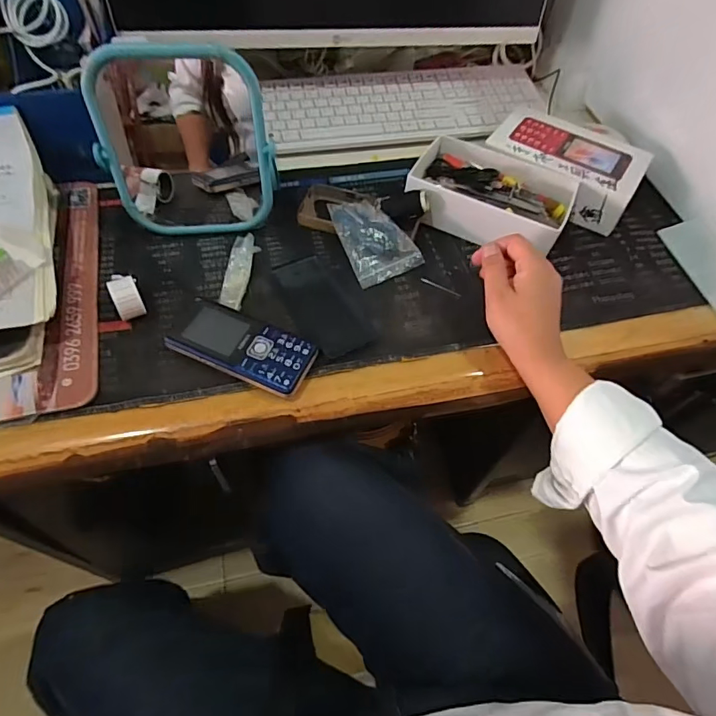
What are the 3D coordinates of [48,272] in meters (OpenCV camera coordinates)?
(-0.276, -0.076, 0.423)

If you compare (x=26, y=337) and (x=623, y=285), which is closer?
(x=26, y=337)

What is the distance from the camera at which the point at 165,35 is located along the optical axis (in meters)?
0.537

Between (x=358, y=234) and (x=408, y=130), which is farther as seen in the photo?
(x=408, y=130)

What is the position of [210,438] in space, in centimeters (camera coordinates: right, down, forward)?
(-12.5, 6.8, 40.3)

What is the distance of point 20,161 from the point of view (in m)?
0.476

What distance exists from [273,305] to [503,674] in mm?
377

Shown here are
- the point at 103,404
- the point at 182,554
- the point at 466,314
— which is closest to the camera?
the point at 103,404

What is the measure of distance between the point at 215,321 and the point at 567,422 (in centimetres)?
31.2

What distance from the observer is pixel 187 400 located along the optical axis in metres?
0.406

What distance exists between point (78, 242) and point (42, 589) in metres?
0.899

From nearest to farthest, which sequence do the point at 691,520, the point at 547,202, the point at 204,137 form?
the point at 691,520, the point at 547,202, the point at 204,137

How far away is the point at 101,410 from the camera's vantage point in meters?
0.394

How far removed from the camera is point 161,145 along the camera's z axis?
2.457m

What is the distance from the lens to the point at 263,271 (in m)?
0.485

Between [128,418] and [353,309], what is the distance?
0.221 meters

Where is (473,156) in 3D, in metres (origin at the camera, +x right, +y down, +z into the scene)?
(0.136, -0.236, 0.555)

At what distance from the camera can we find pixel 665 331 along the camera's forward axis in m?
0.489

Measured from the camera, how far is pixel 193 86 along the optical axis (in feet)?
3.406

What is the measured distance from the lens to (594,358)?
46.5cm

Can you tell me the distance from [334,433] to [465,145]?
37.0cm

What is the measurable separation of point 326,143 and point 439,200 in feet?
0.620

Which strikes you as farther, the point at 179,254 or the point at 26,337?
the point at 179,254
